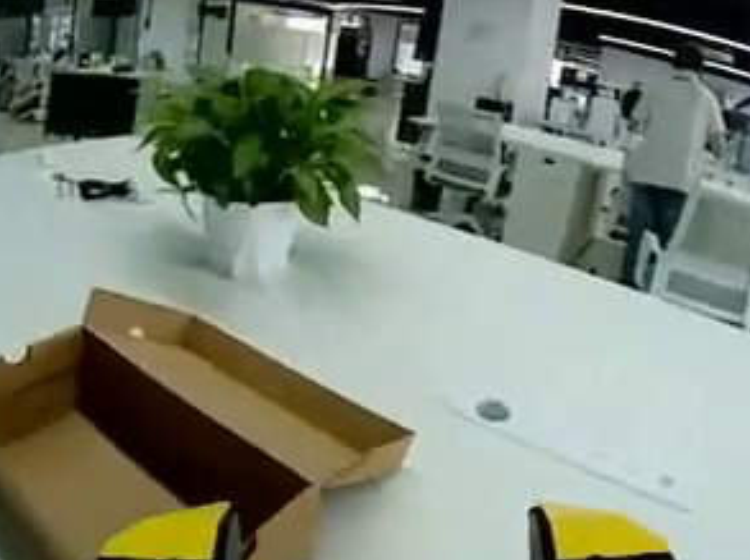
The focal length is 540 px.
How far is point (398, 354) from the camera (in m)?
0.679
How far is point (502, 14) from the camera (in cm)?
508.0
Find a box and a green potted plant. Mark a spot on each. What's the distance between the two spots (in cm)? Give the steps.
Box: pixel (139, 412), depth ≈ 43.2 cm
Green potted plant: pixel (270, 144), depth ≈ 72.7 cm
Difference across the image ≈ 31.0 cm
Depth difference = 72.7 - 43.2 = 29.5 cm
Straight-line distance = √(difference across the image² + depth difference²) = √(31.0² + 29.5²) = 42.8 cm
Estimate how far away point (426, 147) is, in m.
3.601
